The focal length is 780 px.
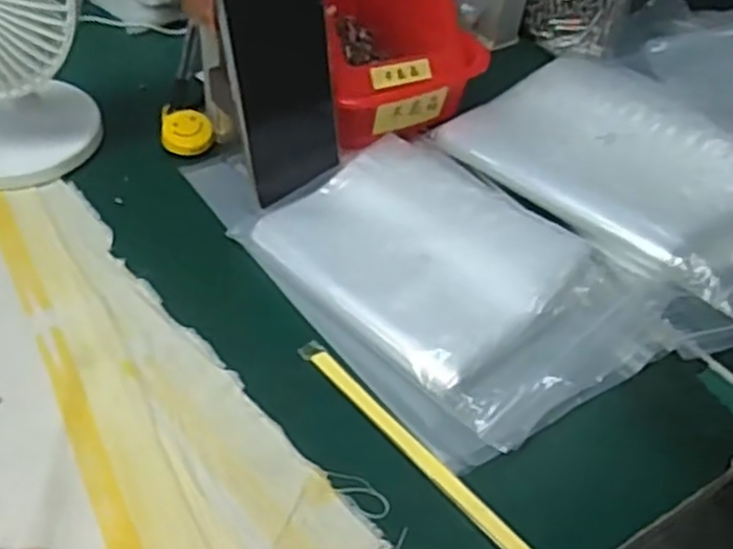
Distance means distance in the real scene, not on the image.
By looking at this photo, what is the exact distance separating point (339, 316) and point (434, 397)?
0.086 meters

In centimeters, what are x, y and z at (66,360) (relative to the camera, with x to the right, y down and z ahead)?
(-18.8, 5.4, 47.1)

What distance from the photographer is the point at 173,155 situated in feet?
2.031

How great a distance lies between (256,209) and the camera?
22.39 inches

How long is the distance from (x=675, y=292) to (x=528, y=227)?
10.3cm

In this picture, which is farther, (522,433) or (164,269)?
(164,269)

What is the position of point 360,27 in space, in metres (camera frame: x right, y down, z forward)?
(-0.007, -0.223, 0.743)

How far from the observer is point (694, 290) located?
0.526m

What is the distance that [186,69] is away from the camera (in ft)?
2.063

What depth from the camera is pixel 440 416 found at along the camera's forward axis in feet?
1.492

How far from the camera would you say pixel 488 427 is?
0.444 metres

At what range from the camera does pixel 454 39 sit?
65.3 cm

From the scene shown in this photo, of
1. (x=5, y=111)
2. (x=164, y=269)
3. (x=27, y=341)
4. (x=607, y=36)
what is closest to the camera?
(x=27, y=341)

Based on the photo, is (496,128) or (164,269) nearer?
(164,269)

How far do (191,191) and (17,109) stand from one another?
167 mm

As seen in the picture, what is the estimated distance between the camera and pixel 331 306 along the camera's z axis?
51.2cm

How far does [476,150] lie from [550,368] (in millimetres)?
239

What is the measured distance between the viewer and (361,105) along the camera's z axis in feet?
1.983

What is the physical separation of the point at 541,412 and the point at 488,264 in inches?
4.58

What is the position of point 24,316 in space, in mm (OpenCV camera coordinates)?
(-224, 27, 494)

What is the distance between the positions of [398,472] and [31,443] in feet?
0.694

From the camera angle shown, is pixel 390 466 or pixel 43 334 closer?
pixel 390 466

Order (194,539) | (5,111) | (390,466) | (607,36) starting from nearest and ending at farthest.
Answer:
(194,539)
(390,466)
(5,111)
(607,36)
